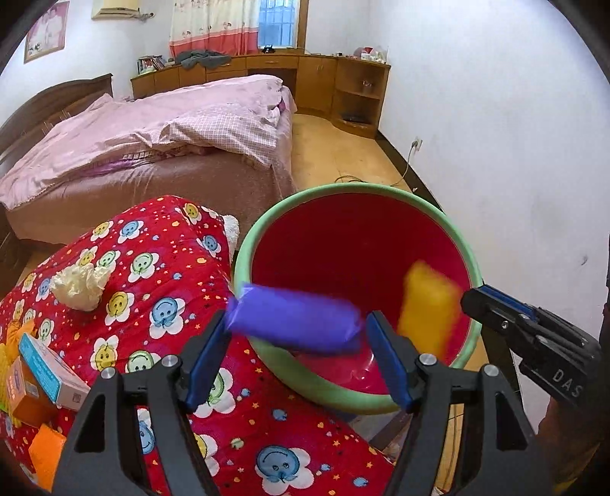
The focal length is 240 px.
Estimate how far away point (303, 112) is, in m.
2.497
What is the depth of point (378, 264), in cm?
33.5
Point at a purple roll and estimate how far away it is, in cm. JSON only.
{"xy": [299, 321], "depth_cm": 10.3}
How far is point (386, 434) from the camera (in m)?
0.288
